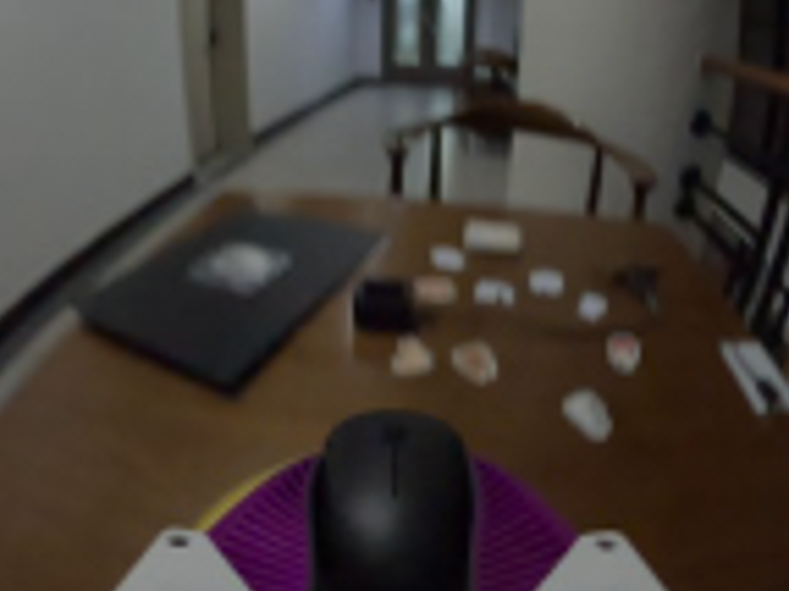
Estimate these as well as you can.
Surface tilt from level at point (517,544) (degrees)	26°
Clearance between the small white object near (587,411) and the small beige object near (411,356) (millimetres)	106 millimeters
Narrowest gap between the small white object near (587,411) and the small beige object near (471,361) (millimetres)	60 millimeters
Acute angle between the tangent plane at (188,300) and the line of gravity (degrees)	88°
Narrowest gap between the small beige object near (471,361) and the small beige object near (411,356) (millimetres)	19 millimeters
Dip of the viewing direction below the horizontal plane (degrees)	32°
